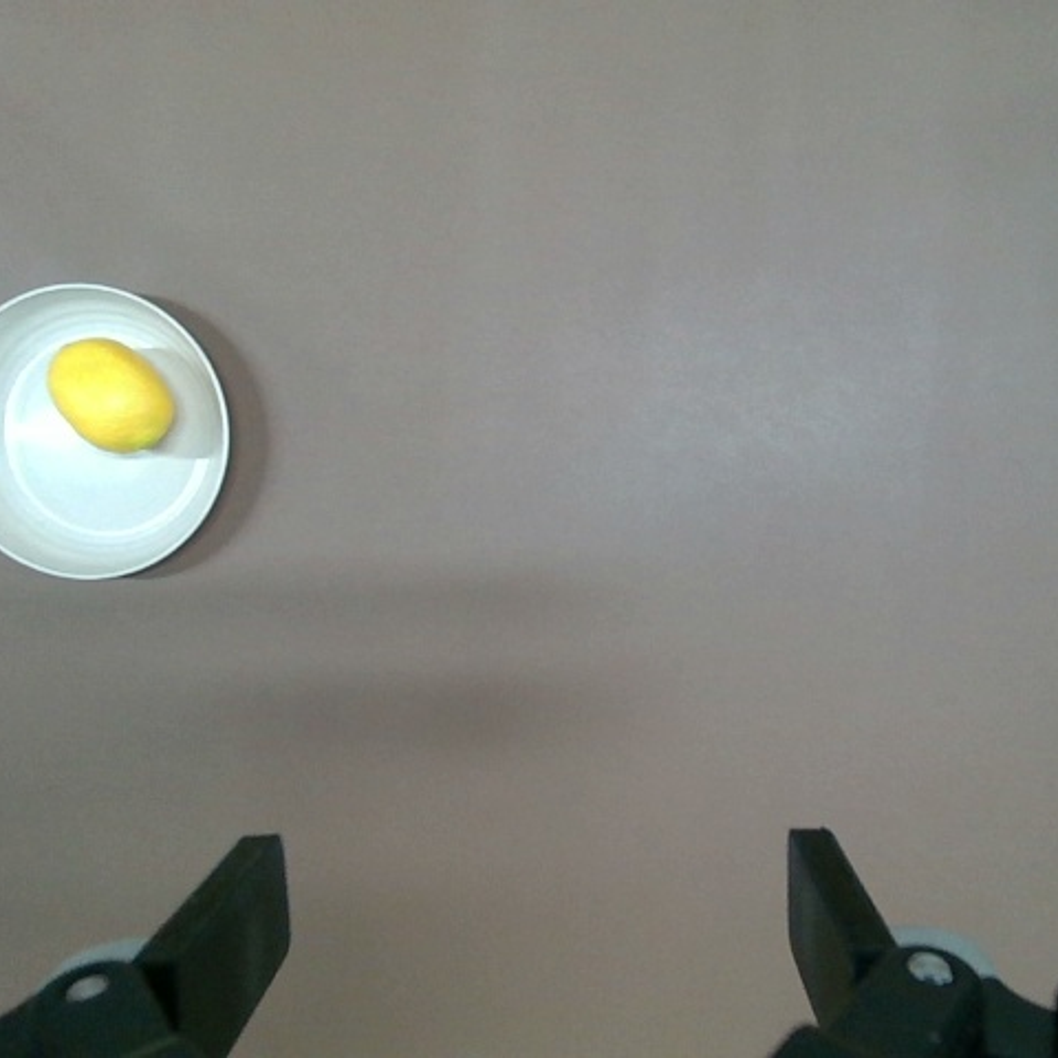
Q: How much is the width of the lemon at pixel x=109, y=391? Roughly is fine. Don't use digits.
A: Eight centimetres.
